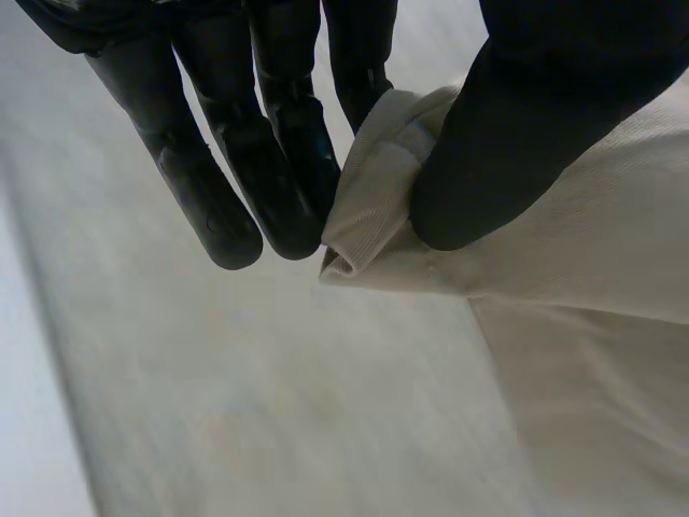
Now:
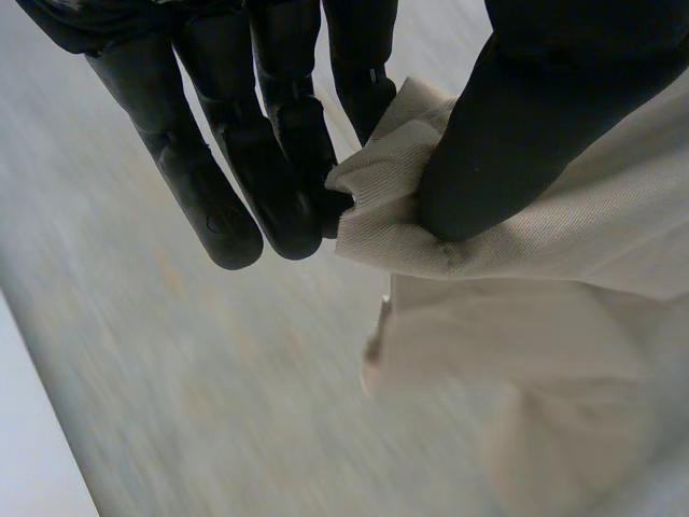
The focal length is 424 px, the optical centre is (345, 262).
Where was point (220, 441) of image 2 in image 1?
[243, 493]
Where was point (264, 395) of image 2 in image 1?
[292, 448]
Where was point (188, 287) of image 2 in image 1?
[223, 324]
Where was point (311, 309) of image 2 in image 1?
[349, 359]
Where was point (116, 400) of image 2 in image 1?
[139, 437]
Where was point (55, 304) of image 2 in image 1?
[87, 330]
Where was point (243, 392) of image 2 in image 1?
[271, 442]
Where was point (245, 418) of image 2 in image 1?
[271, 471]
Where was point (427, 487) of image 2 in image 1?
out of view
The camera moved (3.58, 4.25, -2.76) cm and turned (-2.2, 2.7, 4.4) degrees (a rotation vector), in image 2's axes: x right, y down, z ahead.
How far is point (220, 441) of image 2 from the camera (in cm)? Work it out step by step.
Match in image 1: (243, 493)
Lens distortion: small
With the camera's turn undone = (243, 493) rotated by (2.2, -2.7, -4.4) degrees = (241, 483)
Disparity in y = 483 - 441 = 42 px
Pixels from centre = 483 - 262 = 221 px
Depth = (focal length * move down - pixels from centre * move ahead) / disparity = (424 * 4.25 - 221 * (-2.76)) / 42 = (1802 - (-609.96)) / 42 = 2411.96 / 42 = 57.4 cm
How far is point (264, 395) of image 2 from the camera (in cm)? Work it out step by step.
Match in image 1: (292, 448)
Lens distortion: small
With the camera's turn undone = (292, 448) rotated by (2.2, -2.7, -4.4) degrees = (286, 434)
Disparity in y = 434 - 395 = 39 px
Pixels from centre = 434 - 262 = 172 px
Depth = (focal length * move down - pixels from centre * move ahead) / disparity = (424 * 4.25 - 172 * (-2.76)) / 39 = (1802 - (-474.72)) / 39 = 2276.72 / 39 = 58.4 cm
